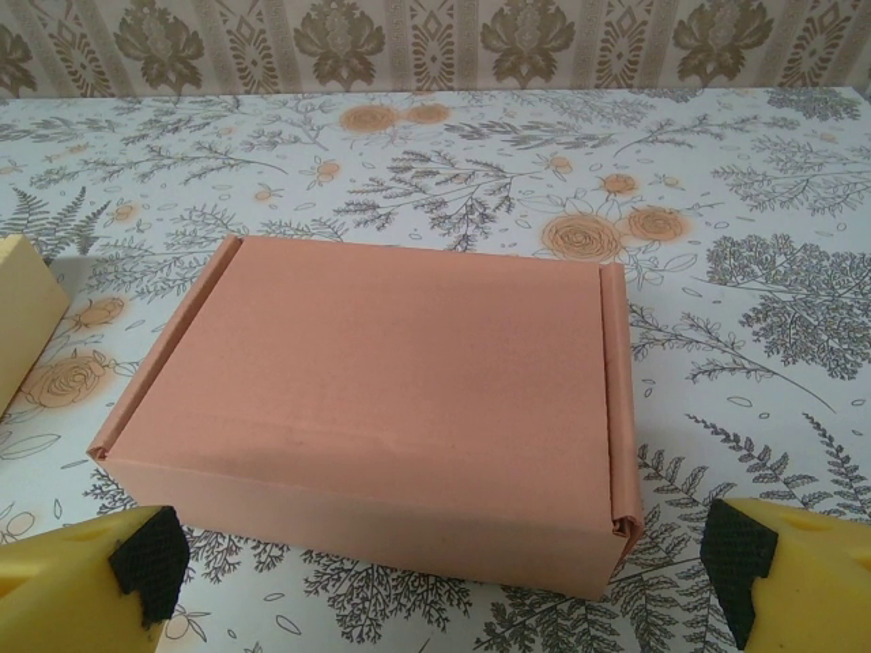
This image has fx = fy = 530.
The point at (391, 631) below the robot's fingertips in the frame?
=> Yes.
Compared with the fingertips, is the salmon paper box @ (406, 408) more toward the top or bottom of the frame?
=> The salmon paper box @ (406, 408) is closer to the top edge than the fingertips.
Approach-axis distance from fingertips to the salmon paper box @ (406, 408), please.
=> About 62 millimeters.
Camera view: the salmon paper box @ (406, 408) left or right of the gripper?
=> Looks like left.
